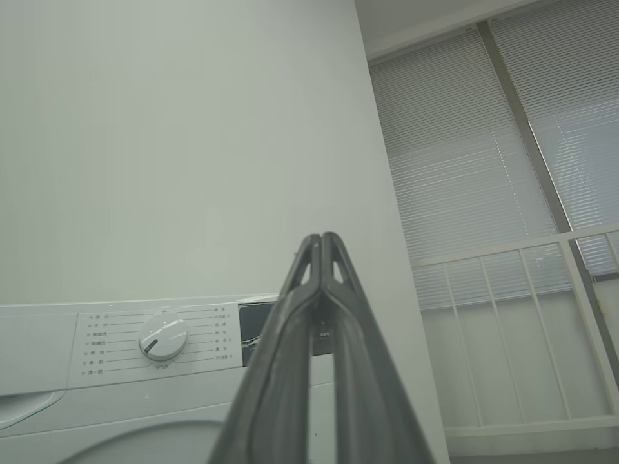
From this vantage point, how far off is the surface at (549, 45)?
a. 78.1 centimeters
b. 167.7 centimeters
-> b
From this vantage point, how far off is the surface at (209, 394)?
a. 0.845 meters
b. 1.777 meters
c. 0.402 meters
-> c
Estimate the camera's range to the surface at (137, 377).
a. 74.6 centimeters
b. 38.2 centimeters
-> b
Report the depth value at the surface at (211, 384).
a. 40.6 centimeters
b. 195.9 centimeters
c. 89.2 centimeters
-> a
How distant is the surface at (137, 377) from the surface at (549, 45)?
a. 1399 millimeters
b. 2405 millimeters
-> b
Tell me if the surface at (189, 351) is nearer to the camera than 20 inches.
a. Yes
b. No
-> a
